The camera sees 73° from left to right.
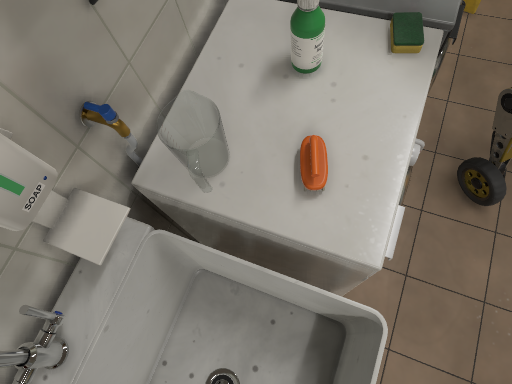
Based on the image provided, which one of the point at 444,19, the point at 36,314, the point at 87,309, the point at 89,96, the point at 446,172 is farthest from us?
the point at 446,172

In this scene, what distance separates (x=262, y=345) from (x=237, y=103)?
0.610m

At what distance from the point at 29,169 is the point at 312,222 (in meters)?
0.476

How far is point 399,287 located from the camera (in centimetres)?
140.9

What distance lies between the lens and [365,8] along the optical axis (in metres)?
0.865

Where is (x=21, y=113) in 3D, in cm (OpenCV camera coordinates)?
(-34.5, -11.6, 50.6)

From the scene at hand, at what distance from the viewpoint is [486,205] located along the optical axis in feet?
4.622

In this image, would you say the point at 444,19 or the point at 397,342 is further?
the point at 397,342

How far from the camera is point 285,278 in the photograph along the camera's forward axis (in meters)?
0.636

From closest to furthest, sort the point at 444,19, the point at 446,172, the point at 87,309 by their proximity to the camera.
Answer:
the point at 87,309 → the point at 444,19 → the point at 446,172

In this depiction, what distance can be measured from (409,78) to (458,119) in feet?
3.553

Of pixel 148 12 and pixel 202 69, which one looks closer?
pixel 148 12

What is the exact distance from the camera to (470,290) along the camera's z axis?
137.5 centimetres

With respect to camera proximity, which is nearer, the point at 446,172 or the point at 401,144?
the point at 401,144

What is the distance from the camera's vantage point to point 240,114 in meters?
0.791

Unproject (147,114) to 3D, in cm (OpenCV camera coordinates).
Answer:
(-25.2, -18.0, 79.7)

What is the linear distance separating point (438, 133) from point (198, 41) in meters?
1.260

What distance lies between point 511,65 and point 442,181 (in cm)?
75.6

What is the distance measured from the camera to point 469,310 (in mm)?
1349

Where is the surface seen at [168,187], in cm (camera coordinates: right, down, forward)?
(-19.0, -1.0, 74.4)

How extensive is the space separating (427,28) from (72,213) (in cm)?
88.0

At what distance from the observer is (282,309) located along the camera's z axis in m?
0.911

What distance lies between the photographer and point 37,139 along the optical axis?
1.785 ft
